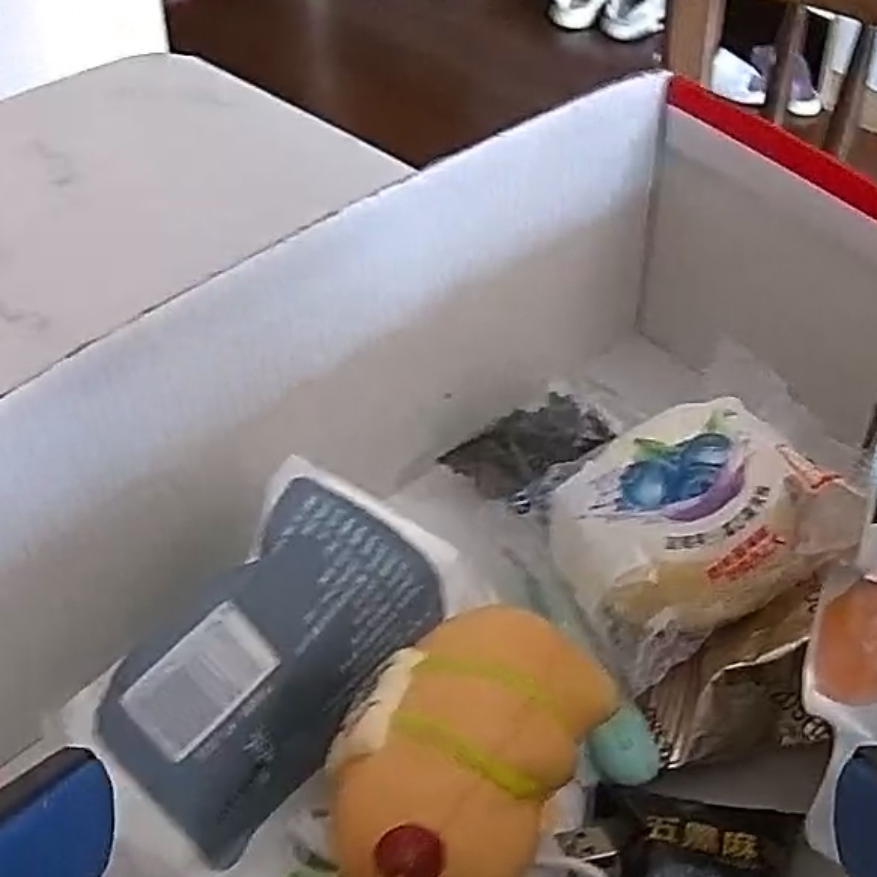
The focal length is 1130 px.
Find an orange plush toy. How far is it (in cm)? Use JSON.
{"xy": [467, 733], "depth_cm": 21.9}
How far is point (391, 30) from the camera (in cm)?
222.6
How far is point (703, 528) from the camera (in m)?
0.27
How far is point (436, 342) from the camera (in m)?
0.33
